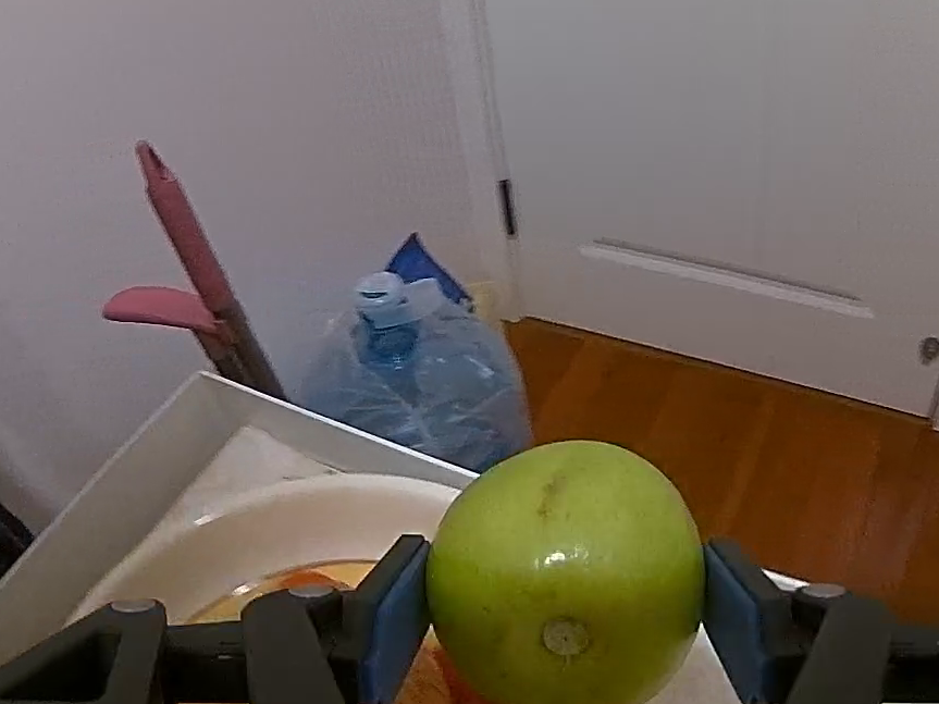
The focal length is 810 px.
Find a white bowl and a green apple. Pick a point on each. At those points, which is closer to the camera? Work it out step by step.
White bowl: pixel (286, 525), depth ≈ 26.9 cm
Green apple: pixel (564, 568), depth ≈ 11.2 cm
Compare the depths: 11.2 < 26.9
Closer: green apple
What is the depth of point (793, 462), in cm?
125.6
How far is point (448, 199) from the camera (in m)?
1.315
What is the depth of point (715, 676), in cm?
24.1
